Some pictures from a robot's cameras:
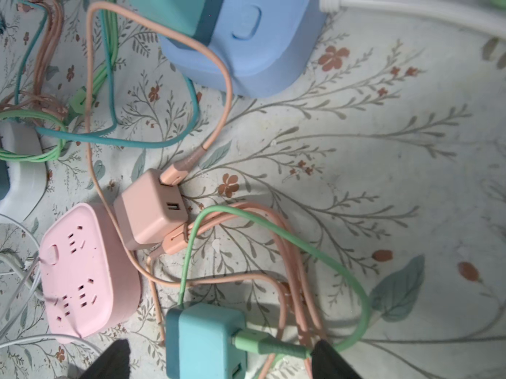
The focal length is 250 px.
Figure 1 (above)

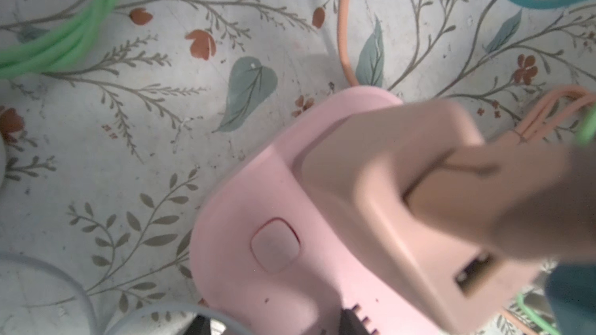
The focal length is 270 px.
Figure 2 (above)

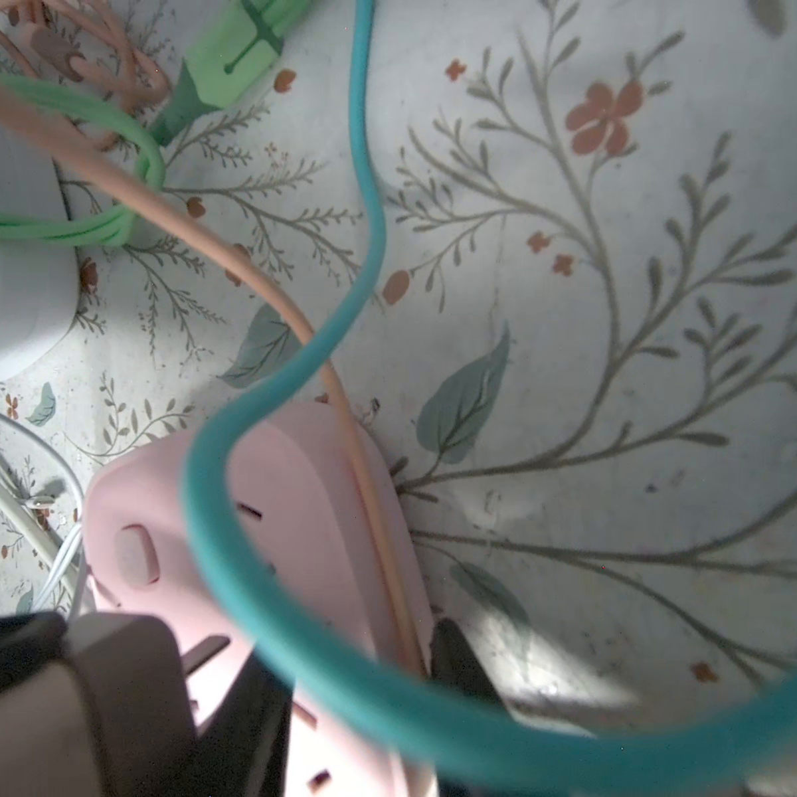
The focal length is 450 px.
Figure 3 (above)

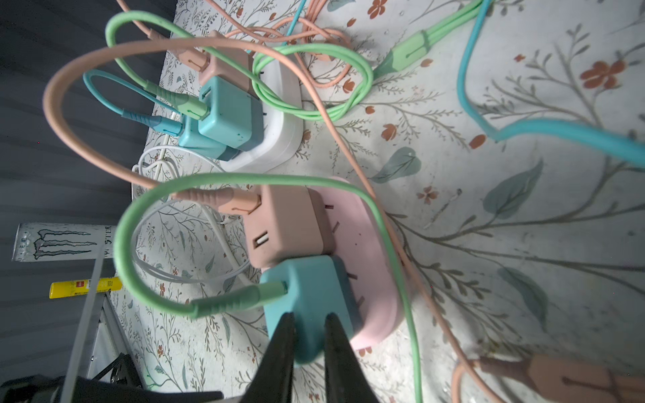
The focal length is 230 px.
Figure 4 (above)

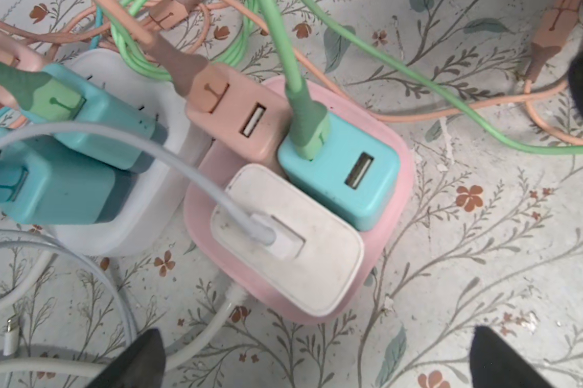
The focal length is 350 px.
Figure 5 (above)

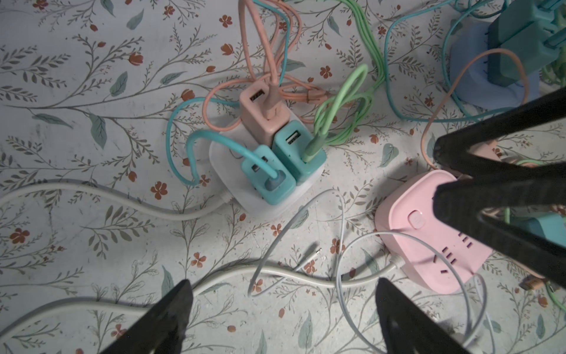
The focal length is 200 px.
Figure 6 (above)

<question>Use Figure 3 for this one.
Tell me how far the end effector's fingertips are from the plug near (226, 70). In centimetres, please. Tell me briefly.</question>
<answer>Looks like 13.3 centimetres.</answer>
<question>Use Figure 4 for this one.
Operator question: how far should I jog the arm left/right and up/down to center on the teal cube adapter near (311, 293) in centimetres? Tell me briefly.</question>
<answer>Move 0.1 centimetres right and 0.9 centimetres up.</answer>
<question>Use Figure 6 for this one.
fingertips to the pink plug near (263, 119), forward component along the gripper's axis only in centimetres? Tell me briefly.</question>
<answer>It's 9.4 centimetres.</answer>
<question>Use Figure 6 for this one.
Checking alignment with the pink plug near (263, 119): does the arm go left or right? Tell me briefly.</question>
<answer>Left, judging by the image.</answer>
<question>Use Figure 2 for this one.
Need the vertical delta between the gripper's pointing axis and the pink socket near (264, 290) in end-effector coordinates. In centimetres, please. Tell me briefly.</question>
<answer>Roughly 1.4 centimetres up.</answer>
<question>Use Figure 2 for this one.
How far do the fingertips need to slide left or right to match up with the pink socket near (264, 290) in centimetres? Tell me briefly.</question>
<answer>About 0.2 centimetres left.</answer>
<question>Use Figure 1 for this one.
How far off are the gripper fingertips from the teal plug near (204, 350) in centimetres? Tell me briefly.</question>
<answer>Something like 4.9 centimetres.</answer>
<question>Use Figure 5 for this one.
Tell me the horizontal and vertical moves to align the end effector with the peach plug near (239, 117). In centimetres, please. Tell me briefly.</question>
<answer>Jog 2.7 centimetres left and 4.1 centimetres up.</answer>
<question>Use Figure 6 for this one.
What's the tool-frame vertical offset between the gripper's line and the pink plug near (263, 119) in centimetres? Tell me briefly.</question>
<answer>Looks like 5.5 centimetres up.</answer>
